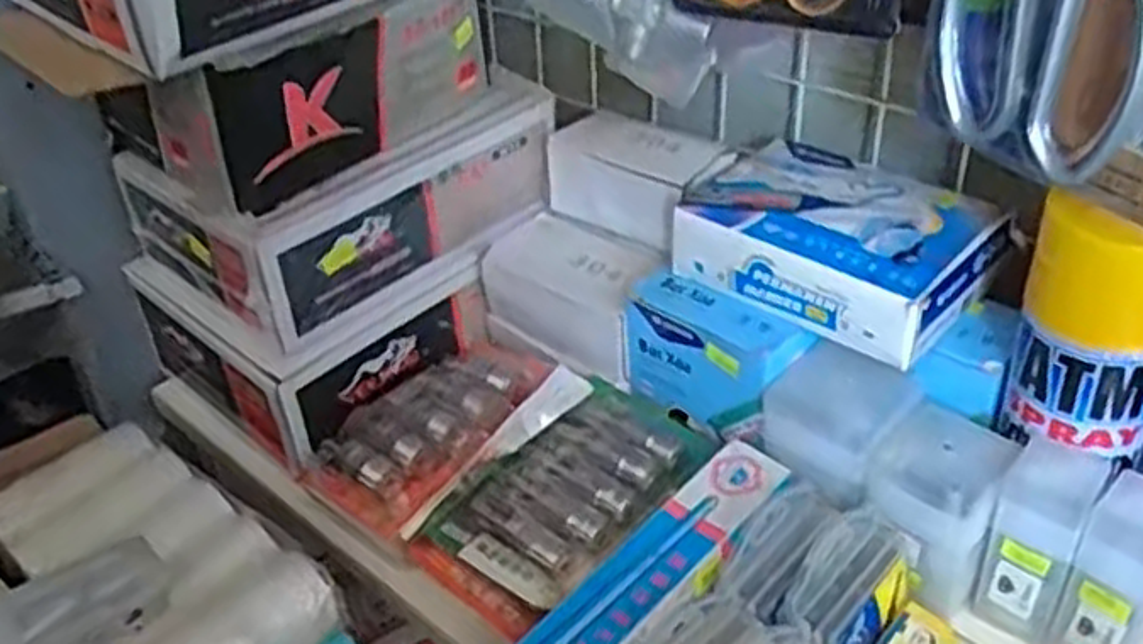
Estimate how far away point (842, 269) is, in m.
0.529
